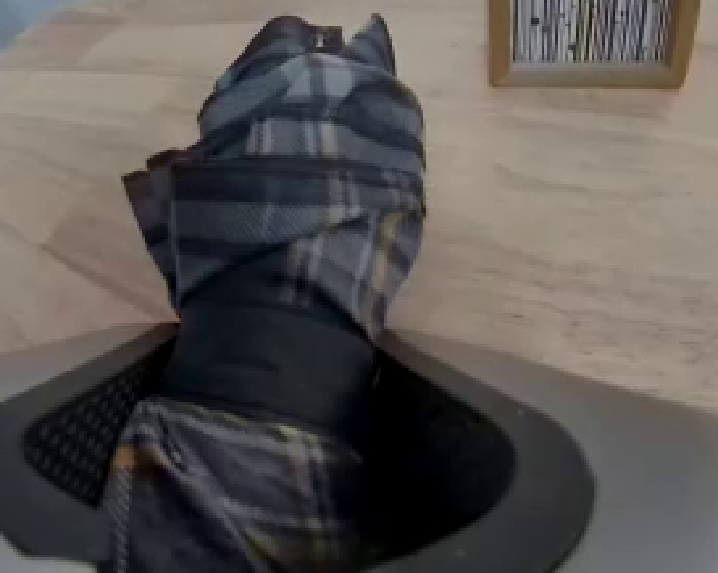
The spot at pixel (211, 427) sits 83 millimetres from the camera.
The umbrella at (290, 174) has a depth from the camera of 85 millimetres.
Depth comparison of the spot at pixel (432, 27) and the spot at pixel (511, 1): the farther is the spot at pixel (432, 27).
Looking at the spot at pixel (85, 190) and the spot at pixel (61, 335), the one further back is the spot at pixel (85, 190).
